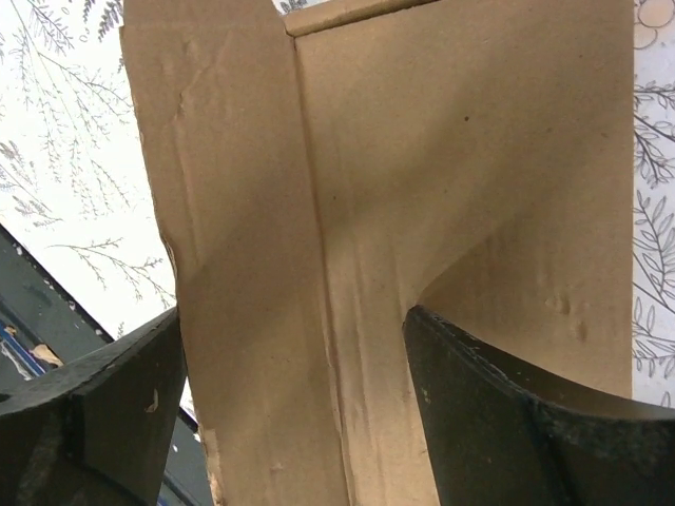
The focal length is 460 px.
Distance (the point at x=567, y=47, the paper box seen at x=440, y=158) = 1.6in
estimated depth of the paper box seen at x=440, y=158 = 5.4in
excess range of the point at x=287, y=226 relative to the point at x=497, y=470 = 2.3in
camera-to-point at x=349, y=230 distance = 5.8in
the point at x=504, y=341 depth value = 5.6in
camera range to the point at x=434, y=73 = 5.2in
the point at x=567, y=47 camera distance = 4.8in
